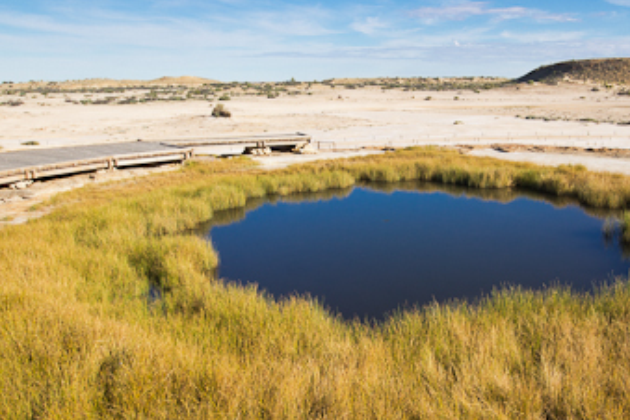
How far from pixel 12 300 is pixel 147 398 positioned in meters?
3.47

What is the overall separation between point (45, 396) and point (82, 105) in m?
53.9

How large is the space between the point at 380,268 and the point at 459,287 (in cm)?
191

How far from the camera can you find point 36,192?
17.3 meters

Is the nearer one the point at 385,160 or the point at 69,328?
the point at 69,328

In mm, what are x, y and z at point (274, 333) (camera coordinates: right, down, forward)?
(-451, 1528, 6462)

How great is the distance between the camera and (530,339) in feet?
19.4

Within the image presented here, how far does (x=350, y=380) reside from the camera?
194 inches

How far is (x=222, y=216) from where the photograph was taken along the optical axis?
51.8ft

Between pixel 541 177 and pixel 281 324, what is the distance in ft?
45.7

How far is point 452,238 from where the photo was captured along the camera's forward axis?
40.3 ft

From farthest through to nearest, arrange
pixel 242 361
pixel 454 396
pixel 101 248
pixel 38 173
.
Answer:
pixel 38 173, pixel 101 248, pixel 242 361, pixel 454 396

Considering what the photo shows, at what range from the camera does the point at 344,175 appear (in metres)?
19.7

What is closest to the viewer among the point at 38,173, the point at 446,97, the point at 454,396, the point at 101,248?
the point at 454,396

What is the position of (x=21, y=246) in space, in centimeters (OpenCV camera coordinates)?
(-512, 67, 1024)

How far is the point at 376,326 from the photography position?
716cm

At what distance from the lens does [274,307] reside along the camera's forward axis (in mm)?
7536

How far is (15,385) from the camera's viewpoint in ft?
17.1

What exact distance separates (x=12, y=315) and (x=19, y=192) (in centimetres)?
1157

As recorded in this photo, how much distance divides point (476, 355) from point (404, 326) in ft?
4.57

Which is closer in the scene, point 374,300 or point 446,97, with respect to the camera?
point 374,300

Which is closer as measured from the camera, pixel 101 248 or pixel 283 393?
pixel 283 393

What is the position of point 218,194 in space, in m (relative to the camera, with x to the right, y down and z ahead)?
(-2.81, -0.46, 16.55)
